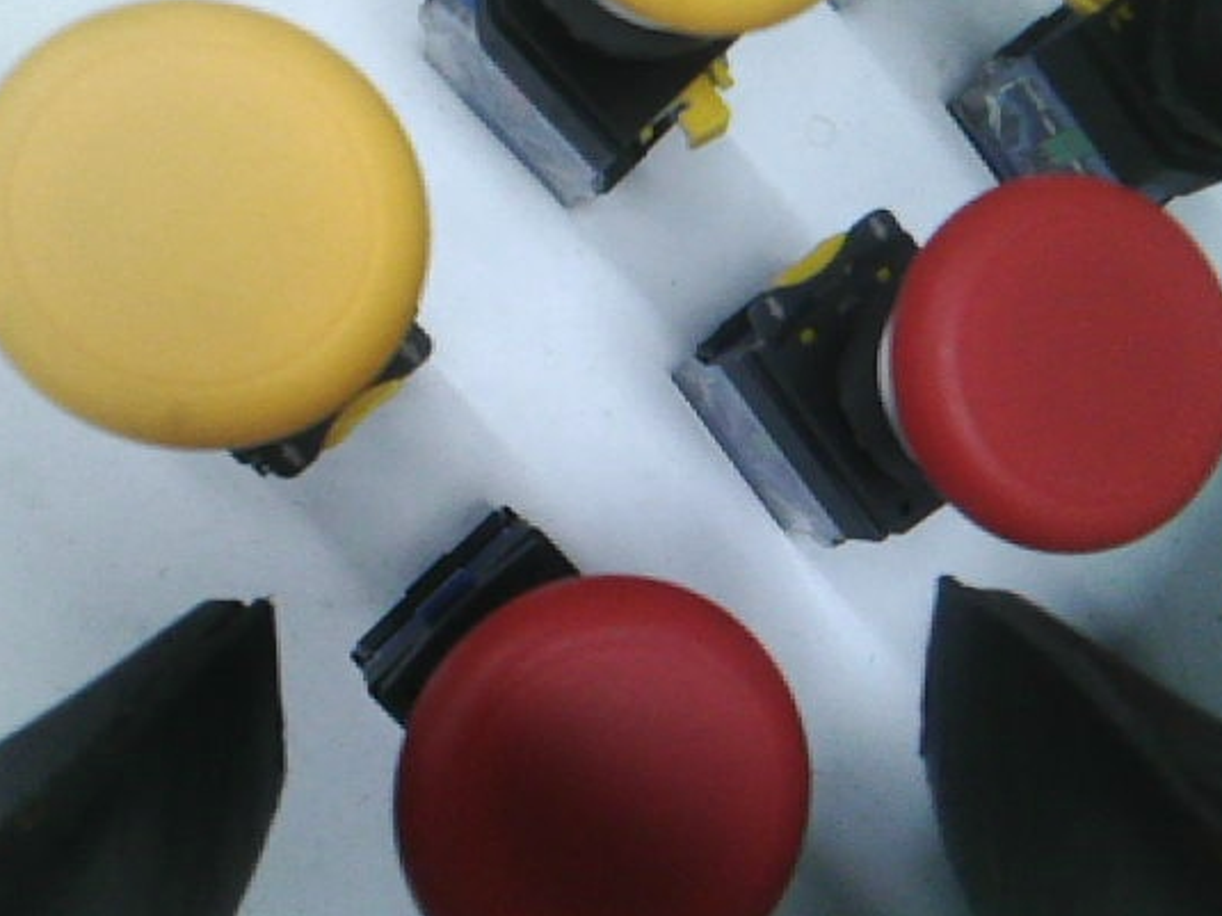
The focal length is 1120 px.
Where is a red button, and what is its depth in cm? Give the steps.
Location: (606, 780)
Edge pixels: (398, 792), (807, 792)
Apparent size = 807 - 398 = 409 px
Physical size ~ 3.7 cm
Distance = focal length * physical size / apparent size = 1120 * 3.7 / 409 = 10.1 cm
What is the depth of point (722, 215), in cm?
18.4
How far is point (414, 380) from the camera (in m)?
0.172
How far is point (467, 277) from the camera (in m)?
0.174
